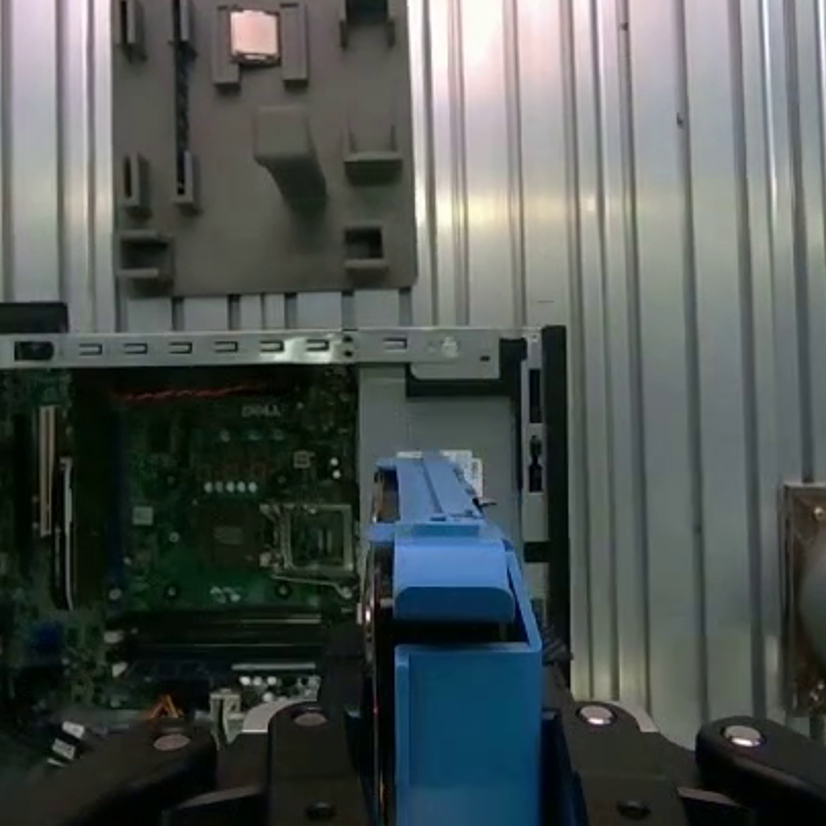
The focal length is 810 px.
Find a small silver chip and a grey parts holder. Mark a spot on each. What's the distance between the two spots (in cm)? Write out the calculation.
Small silver chip: at (256, 46), depth ≈ 55.7 cm
Grey parts holder: at (215, 131), depth ≈ 56.4 cm
Gap in the image plane ≈ 6.4 cm
Depth gap = 56.4 − 55.7 = 0.7 cm
Straight-line distance = √(gap in the image plane² + depth gap²) = √(6.4² + 0.7²) = 6.4 cm
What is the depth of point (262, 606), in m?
0.542
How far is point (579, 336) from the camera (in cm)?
56.9
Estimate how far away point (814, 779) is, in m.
0.101
